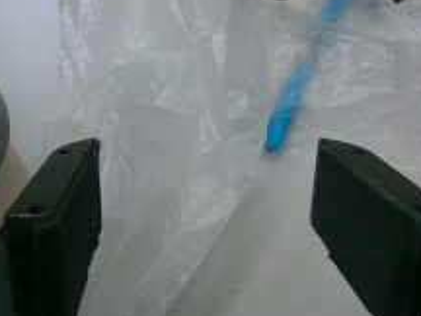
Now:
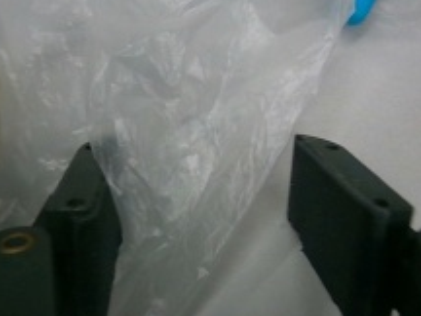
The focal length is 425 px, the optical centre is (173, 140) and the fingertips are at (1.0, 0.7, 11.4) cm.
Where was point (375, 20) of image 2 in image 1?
[289, 146]
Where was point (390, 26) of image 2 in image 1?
[302, 149]
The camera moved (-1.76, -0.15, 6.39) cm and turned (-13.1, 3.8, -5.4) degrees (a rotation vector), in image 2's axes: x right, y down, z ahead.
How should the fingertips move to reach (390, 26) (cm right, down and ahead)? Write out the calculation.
Match in image 1: (302, 149)
Lens distortion: small
Corrected for the turn = (302, 149) rotated by (13.1, -3.8, 5.4) degrees = (277, 62)
Parallax in x = 277 − 390 = -113 px
Pixels from centre = 277 − 173 = 104 px
Depth = (focal length × move right − pixels from centre × move ahead) ÷ parallax = (425 × (-1.76) − 104 × 6.39) ÷ (-113) = (-748 − 664.56) ÷ (-113) = -1412.56 ÷ (-113) = 12.5 cm
Right of the camera = (x − centre x) × depth ÷ focal length = (390 − 173) × 12.5 ÷ 425 = 6.4 cm
Down from the camera = (y − centre y) × depth ÷ focal length = (26 − 140) × 12.5 ÷ 425 = -3.4 cm
Offset = (right, down, depth) − fingertips = (6.4, -3.4, 12.5) − (1.0, 0.7, 11.4) = (5.4, -4.1, 1.1) cm
Would the fingertips close on that exact spot? no
